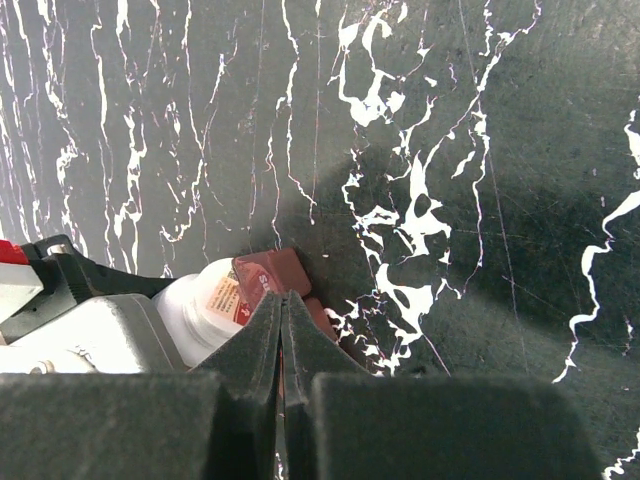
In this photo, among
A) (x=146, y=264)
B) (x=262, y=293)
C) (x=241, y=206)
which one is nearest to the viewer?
(x=262, y=293)

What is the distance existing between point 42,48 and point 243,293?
31.3 centimetres

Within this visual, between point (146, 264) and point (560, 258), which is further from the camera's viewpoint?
point (146, 264)

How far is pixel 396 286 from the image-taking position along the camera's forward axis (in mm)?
193

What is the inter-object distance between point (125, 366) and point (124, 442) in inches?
3.20

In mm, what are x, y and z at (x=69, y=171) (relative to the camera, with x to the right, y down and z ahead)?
(-231, -63, 381)

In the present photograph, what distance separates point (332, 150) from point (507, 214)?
0.078 m

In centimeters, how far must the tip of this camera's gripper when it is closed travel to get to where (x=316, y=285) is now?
7.6

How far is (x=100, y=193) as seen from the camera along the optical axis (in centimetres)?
35.3

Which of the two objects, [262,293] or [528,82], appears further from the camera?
[262,293]

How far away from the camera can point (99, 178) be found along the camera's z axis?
1.134ft

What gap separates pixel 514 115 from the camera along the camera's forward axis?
14.7 cm

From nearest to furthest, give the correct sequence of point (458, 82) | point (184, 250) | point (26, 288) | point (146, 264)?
point (26, 288), point (458, 82), point (184, 250), point (146, 264)

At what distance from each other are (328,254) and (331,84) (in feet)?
0.256

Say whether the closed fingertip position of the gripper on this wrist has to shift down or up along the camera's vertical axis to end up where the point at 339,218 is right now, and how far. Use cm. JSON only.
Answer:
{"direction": "up", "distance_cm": 3.0}

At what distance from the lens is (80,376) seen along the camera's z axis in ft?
0.107

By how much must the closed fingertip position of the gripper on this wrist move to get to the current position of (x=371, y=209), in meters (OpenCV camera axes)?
(0.035, -0.034, 0.042)

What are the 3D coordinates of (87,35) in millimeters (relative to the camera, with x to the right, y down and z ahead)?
(-168, -148, 299)

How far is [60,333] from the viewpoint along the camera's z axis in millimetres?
101

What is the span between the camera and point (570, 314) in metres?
0.153

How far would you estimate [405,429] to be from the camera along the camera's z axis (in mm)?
31

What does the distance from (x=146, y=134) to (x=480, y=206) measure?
22.2cm

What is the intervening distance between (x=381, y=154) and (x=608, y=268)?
0.288 ft

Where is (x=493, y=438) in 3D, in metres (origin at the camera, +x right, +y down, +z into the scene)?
(0.012, 0.014, 0.031)

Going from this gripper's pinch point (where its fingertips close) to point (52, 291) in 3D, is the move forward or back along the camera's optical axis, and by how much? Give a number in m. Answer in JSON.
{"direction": "back", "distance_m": 0.044}

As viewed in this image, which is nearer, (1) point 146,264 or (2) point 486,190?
(2) point 486,190

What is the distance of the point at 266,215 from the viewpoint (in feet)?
0.764
